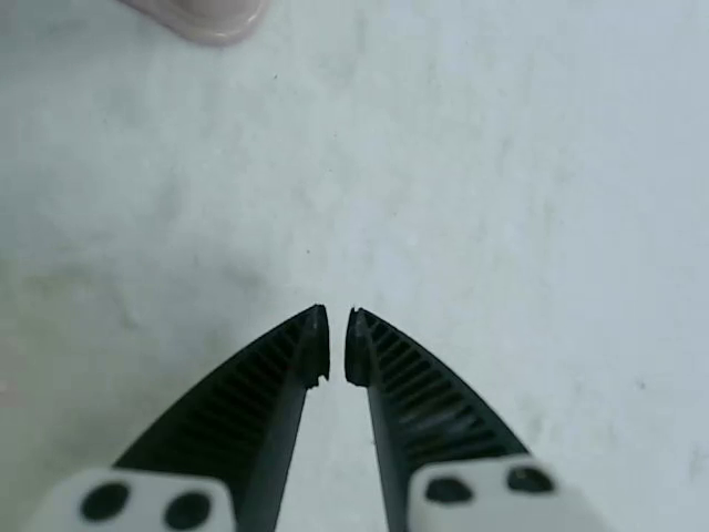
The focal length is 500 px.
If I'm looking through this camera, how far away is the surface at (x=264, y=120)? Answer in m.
Roughly 0.195m.
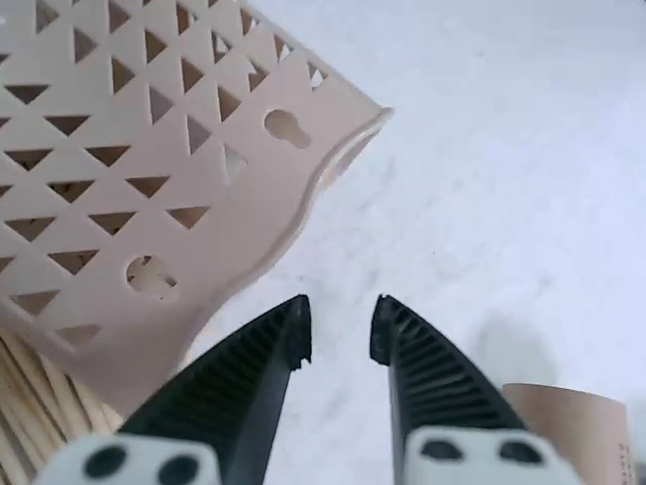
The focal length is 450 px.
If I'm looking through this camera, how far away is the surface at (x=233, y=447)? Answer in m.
Roughly 0.081m.
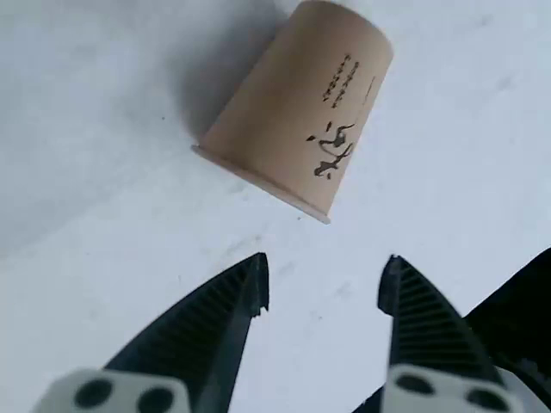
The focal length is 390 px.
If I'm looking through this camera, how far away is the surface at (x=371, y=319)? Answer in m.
Roughly 0.367m.
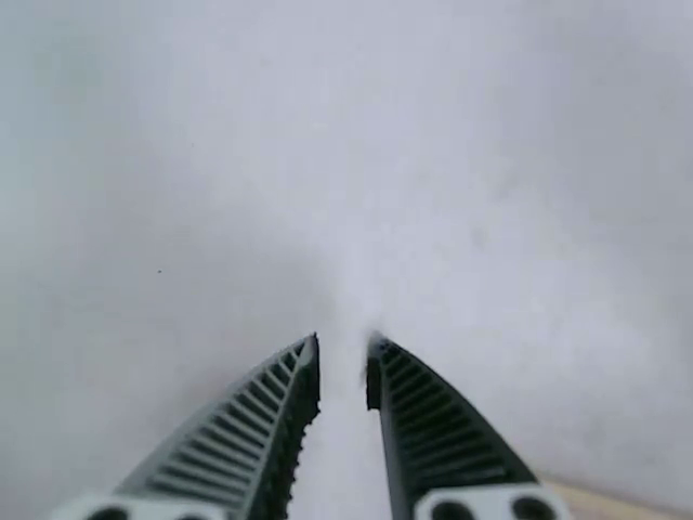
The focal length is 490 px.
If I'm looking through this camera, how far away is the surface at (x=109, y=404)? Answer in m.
Roughly 0.151m.
